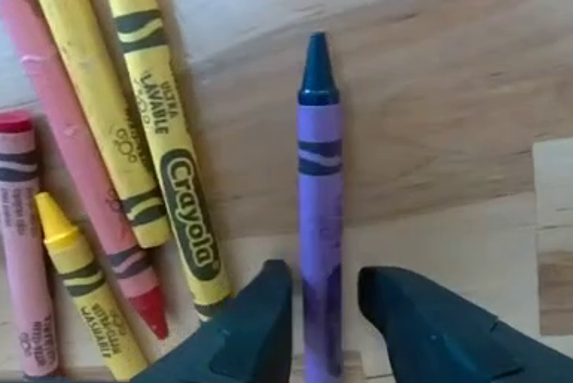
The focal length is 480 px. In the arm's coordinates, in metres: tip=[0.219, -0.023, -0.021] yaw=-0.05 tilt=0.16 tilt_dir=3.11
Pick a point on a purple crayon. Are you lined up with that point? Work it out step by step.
Purple crayon: at (320, 212)
Where the gripper would land: (344, 284)
Offset right in the picture ≈ -0.004 m
Offset up in the picture ≈ 0.021 m
Picture right, in the arm's axes = (cos(yaw), sin(yaw)) = (cos(-0.05), sin(-0.05)) = (0.999, -0.050)
Picture up, in the arm's axes = (-sin(yaw), cos(yaw)) = (0.050, 0.999)
Move = offset right × picture right + offset up × picture up = -0.004 × (0.999, -0.050) + 0.021 × (0.050, 0.999) = (-0.003, 0.021) m
Target = tip + move = (0.219, -0.023) + (-0.003, 0.021) = (0.216, -0.002) m
Distance to move = √((-0.003)² + 0.021²) = 0.021 m
Lined up (within 0.02 m)? 0.021 ≥ 0.02, so no
